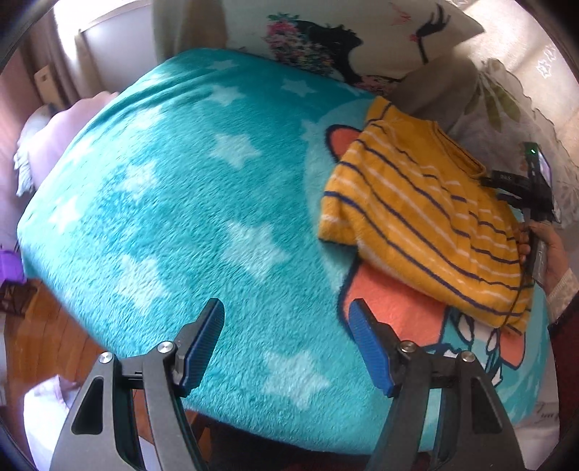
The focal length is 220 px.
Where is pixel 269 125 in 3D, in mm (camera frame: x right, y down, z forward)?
(-21, -143, 246)

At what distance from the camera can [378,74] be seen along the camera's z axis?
0.869 feet

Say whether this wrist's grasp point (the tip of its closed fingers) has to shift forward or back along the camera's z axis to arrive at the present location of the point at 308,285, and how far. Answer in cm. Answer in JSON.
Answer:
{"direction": "forward", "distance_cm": 5.7}

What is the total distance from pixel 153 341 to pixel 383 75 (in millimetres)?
465

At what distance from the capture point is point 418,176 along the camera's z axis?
0.694 feet

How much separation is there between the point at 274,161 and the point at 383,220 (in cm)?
12.8

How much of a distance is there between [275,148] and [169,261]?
0.162m

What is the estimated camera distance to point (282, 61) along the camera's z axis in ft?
1.007

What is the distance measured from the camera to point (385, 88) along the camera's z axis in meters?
0.305

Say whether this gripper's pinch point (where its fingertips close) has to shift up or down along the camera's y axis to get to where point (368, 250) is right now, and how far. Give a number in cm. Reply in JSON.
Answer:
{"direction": "up", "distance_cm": 2.8}

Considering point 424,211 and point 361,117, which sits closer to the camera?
point 424,211

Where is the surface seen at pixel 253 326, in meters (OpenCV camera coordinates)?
(-0.026, 0.067, 0.168)

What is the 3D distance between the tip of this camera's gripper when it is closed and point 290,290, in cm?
5.3

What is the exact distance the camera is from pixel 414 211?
0.202 metres

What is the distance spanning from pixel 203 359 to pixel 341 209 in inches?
6.00

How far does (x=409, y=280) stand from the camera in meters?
0.180

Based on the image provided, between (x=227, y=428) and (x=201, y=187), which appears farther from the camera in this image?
(x=201, y=187)

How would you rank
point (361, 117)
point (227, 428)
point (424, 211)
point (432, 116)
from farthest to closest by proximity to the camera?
point (432, 116) > point (361, 117) > point (424, 211) > point (227, 428)

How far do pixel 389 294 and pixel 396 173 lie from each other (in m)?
0.125

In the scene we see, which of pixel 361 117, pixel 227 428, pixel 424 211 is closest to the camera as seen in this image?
pixel 227 428

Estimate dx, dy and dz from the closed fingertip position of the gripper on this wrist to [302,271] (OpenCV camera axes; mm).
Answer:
(14, -10, 61)

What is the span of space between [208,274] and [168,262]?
38mm

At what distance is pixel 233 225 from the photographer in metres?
0.196

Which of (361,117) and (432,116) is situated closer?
(361,117)

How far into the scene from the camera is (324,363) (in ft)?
0.540

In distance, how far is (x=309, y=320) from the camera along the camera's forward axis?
17.7cm

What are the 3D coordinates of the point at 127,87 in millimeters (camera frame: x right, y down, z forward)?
(-275, -268, 239)
